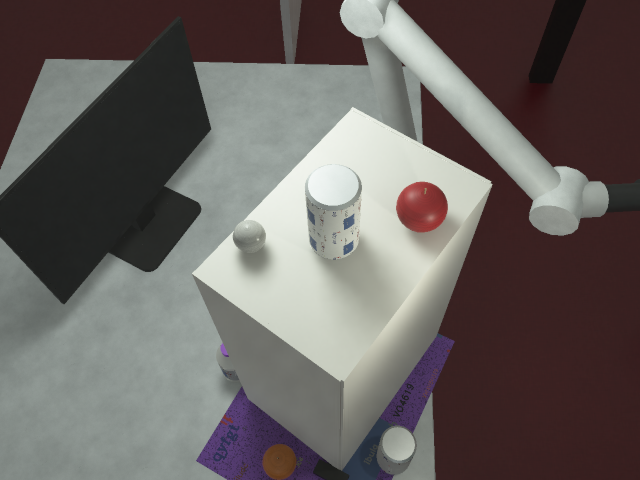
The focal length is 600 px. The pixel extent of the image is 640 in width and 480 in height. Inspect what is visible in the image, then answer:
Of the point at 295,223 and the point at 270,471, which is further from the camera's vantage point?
the point at 270,471

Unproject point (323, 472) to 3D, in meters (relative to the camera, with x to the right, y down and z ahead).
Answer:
(0.007, 0.448, 1.163)

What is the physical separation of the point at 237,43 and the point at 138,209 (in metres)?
1.981

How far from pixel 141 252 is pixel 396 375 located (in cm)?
69.4

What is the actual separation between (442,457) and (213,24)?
7.954 feet

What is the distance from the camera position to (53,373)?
1.297 meters

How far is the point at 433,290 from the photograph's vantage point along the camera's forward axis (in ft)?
2.979

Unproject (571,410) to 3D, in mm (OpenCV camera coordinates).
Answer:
(885, 600, 2122)

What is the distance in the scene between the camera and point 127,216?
136.6 cm

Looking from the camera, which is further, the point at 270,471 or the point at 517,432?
the point at 517,432

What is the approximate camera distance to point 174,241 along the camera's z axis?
4.750ft

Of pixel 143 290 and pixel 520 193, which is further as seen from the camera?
pixel 520 193

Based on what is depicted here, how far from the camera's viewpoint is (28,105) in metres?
1.703

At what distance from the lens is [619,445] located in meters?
2.057

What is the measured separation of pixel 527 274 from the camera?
94.50 inches

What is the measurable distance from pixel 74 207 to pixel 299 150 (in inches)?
24.18

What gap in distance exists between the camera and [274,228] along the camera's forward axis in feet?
2.651
